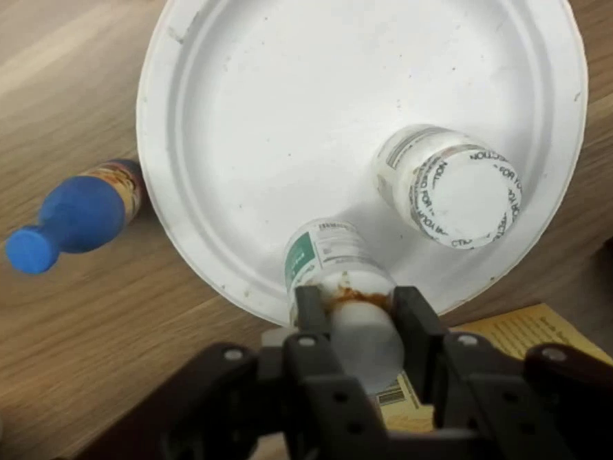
Across, is the small white jar at (467, 196) bigger than 0.86 inches?
yes

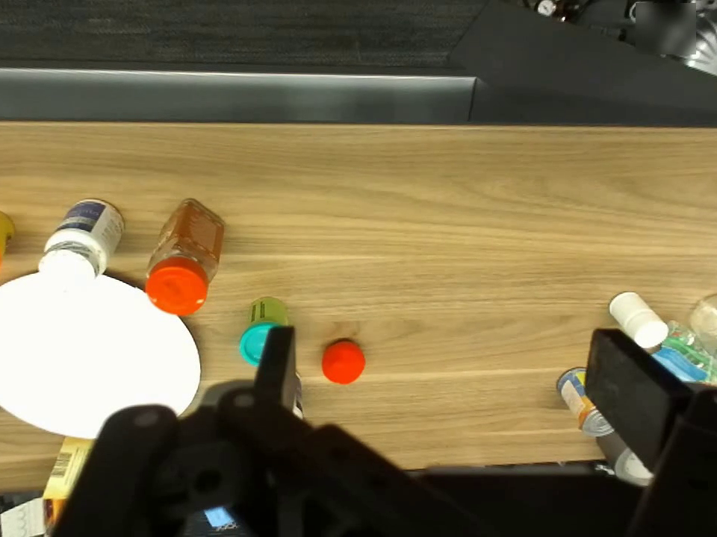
Across, is the red ball at (343, 362) bigger than 3 inches?
no

